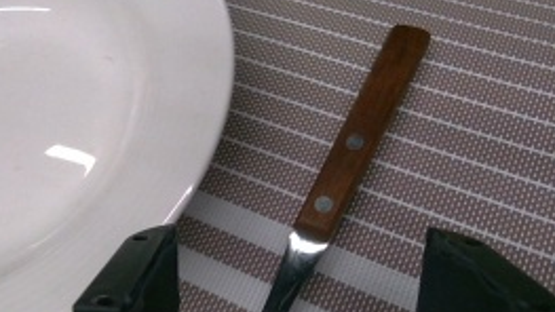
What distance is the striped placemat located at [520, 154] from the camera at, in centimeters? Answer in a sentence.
From the viewpoint of this photo, the striped placemat located at [520, 154] is 16.9 cm away.
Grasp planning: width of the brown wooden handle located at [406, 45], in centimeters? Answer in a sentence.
The width across the brown wooden handle located at [406, 45] works out to 1.4 cm.
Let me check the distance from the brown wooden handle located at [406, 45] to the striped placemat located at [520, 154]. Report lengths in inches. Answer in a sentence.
The distance of the brown wooden handle located at [406, 45] from the striped placemat located at [520, 154] is about 2.4 in.
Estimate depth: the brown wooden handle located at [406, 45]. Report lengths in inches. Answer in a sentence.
The camera is separated from the brown wooden handle located at [406, 45] by 7.2 in.
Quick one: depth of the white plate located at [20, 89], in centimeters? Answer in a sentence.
Looking through the camera, the white plate located at [20, 89] is about 20.0 cm away.
